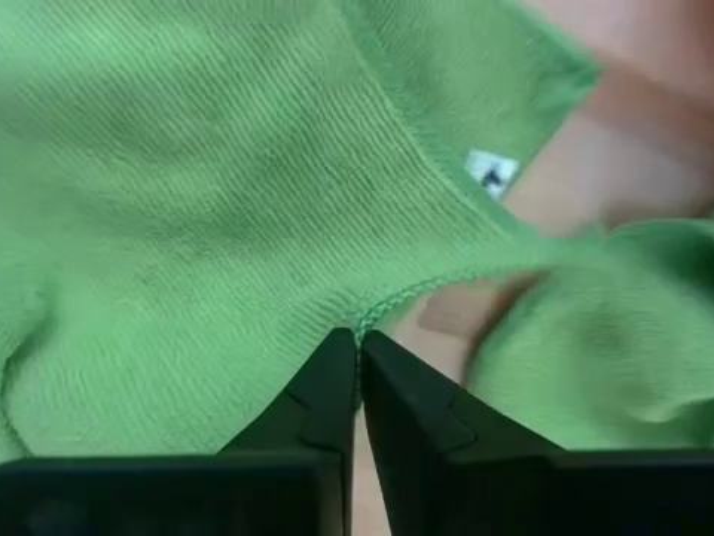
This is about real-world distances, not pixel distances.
distance the spot at pixel 206,142 to the spot at pixel 310,115: 0.031 meters
the spot at pixel 206,142 observed depth: 0.135 meters
estimated depth of the spot at pixel 310,115: 0.133 meters
the spot at pixel 153,364 ↔ the spot at pixel 710,96 distance: 0.199 meters
the spot at pixel 521,407/the spot at pixel 153,364 farther from lens: the spot at pixel 521,407
depth order the spot at pixel 710,96 vs the spot at pixel 351,104 - farther: the spot at pixel 710,96
